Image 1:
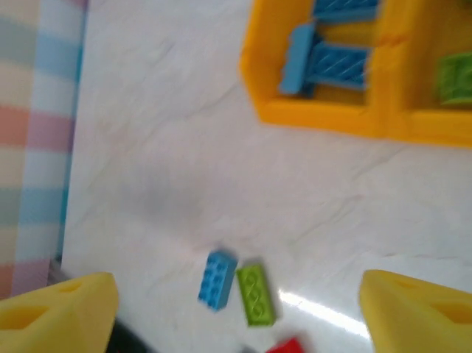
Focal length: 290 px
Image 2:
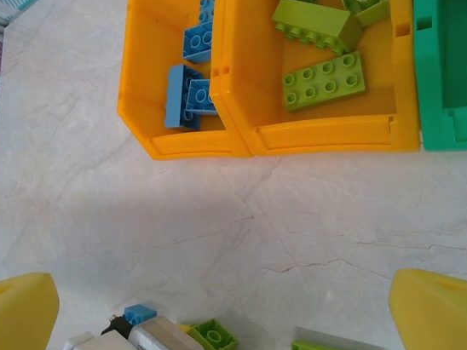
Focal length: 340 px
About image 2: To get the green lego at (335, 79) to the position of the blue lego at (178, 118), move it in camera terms 129mm left, 22mm down and 69mm forward.
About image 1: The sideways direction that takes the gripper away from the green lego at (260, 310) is left.
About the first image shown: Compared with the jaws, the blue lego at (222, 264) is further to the left in the image.
